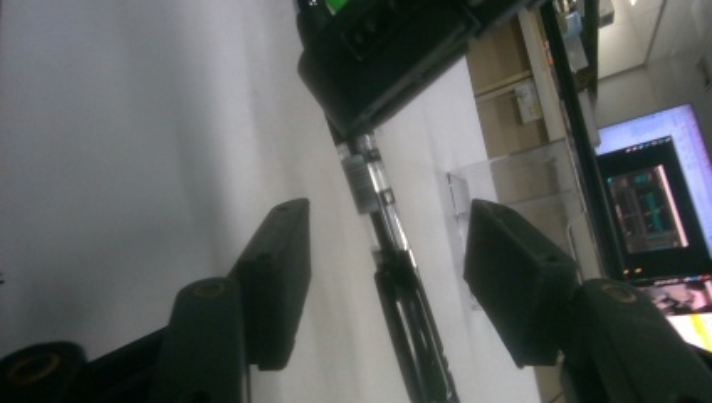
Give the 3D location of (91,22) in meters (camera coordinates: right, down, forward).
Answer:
(-0.075, -0.051, 0.103)

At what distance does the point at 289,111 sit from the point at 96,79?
8.0cm

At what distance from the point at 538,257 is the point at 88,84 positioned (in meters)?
0.12

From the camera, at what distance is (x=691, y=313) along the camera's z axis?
4.686ft

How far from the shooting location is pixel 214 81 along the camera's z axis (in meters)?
0.14

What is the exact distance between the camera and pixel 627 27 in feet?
11.76

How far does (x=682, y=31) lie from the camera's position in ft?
10.92

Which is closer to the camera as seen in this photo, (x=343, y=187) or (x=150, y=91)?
(x=150, y=91)

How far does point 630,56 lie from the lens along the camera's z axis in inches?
141.46

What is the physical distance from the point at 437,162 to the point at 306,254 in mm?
255

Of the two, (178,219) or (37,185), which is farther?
(178,219)

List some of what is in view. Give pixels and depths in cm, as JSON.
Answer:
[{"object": "pen", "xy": [366, 182], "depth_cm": 10.1}]

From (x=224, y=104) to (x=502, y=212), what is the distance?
10.5 centimetres

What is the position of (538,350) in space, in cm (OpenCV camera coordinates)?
(3.7, 3.0, 7.3)

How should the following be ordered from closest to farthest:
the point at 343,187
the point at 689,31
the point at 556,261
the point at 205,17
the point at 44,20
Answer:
1. the point at 556,261
2. the point at 44,20
3. the point at 205,17
4. the point at 343,187
5. the point at 689,31

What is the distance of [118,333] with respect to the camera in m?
0.09

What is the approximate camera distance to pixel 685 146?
3166 mm

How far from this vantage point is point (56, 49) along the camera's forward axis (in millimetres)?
94
